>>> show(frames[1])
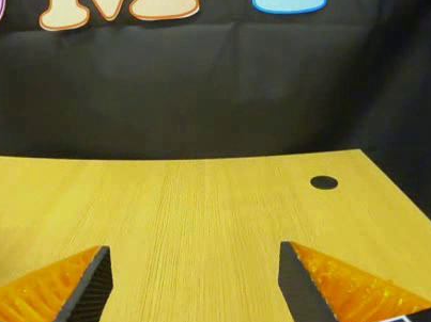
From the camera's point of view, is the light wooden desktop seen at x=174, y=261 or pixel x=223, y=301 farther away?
light wooden desktop seen at x=174, y=261
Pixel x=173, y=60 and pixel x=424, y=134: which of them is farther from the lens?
pixel x=424, y=134
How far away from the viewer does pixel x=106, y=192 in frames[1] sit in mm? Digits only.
569
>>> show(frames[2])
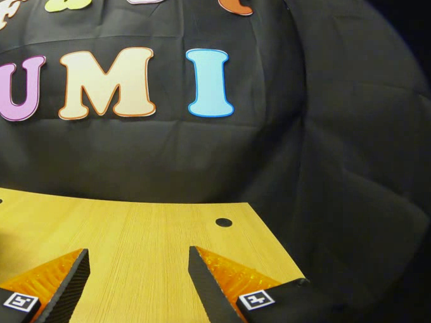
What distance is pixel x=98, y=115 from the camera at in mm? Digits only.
576
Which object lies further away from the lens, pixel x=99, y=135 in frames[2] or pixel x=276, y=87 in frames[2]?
pixel x=276, y=87 in frames[2]
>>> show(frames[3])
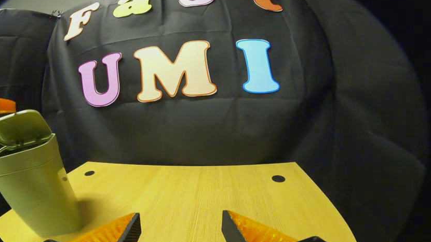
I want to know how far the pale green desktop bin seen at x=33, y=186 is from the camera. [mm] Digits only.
156
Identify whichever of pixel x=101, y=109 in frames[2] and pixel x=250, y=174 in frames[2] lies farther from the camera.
pixel x=250, y=174 in frames[2]
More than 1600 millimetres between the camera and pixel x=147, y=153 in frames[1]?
no
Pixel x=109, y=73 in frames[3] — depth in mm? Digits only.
660
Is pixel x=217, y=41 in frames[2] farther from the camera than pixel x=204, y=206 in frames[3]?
yes
